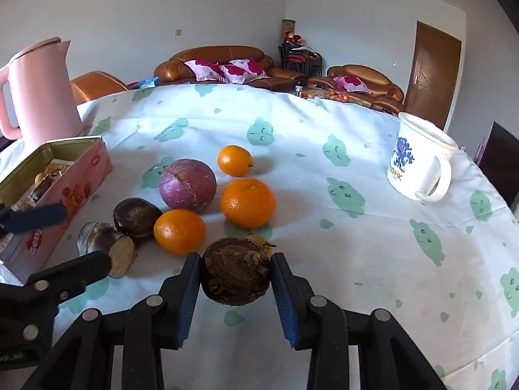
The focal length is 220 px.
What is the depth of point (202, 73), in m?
2.093
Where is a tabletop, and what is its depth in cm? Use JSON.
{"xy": [357, 241], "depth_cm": 17.8}
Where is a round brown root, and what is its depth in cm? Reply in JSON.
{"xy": [236, 270], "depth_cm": 10.7}
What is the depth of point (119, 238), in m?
0.142
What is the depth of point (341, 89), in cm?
259.1
